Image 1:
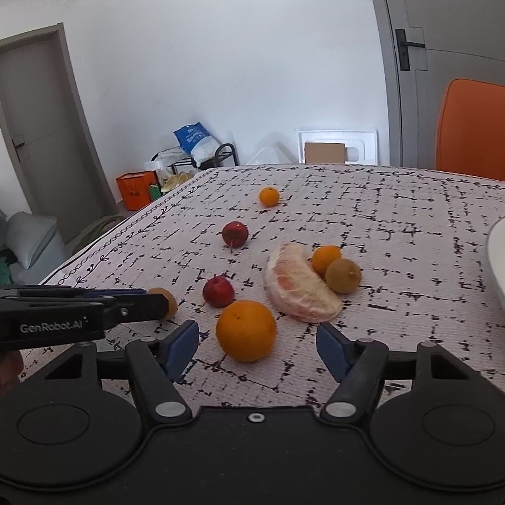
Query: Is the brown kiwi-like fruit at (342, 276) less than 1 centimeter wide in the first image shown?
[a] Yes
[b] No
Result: [b] No
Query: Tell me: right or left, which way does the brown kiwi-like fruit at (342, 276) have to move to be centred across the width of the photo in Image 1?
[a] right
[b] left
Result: [b] left
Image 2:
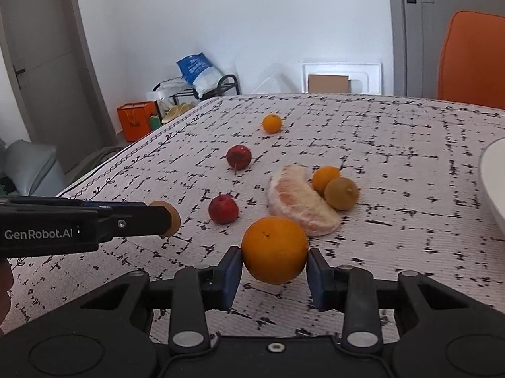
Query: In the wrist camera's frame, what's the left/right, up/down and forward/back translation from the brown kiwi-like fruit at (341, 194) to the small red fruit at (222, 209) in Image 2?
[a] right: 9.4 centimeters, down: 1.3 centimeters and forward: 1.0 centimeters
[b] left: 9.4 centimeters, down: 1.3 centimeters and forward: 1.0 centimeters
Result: [b] left: 9.4 centimeters, down: 1.3 centimeters and forward: 1.0 centimeters
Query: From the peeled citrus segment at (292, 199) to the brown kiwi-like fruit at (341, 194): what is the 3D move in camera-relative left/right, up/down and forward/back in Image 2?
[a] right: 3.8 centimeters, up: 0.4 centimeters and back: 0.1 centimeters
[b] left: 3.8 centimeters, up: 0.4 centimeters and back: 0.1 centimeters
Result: [a] right: 3.8 centimeters, up: 0.4 centimeters and back: 0.1 centimeters
